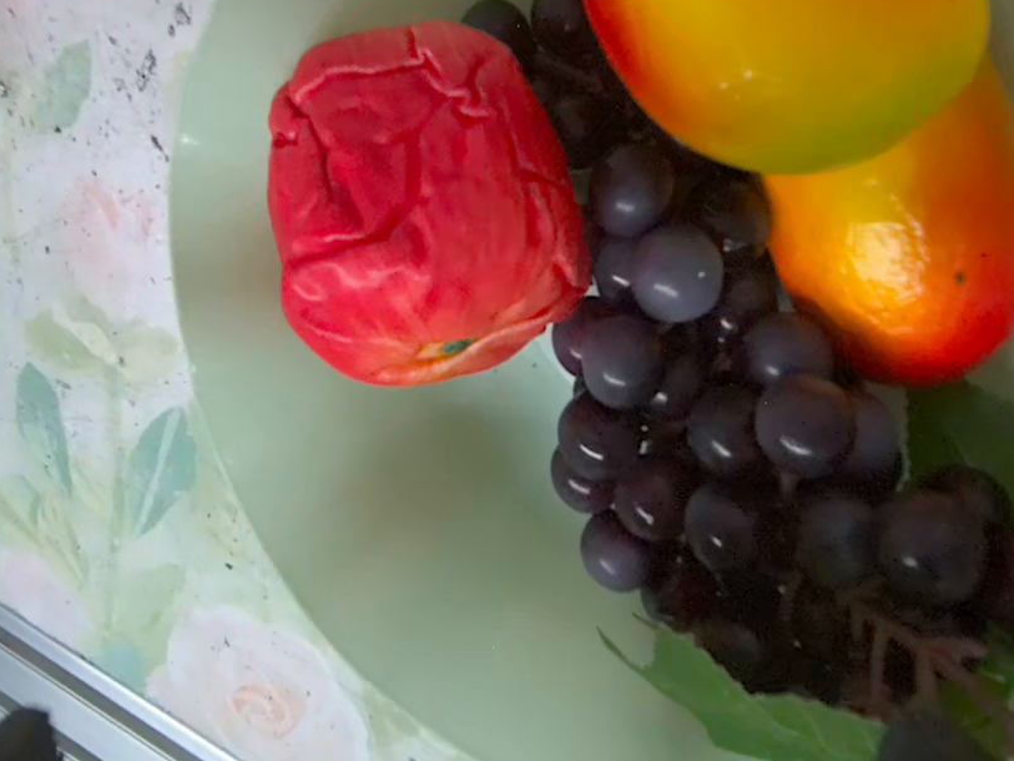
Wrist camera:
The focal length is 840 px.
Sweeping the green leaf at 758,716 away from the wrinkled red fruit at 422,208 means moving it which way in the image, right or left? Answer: right
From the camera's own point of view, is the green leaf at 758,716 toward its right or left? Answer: right
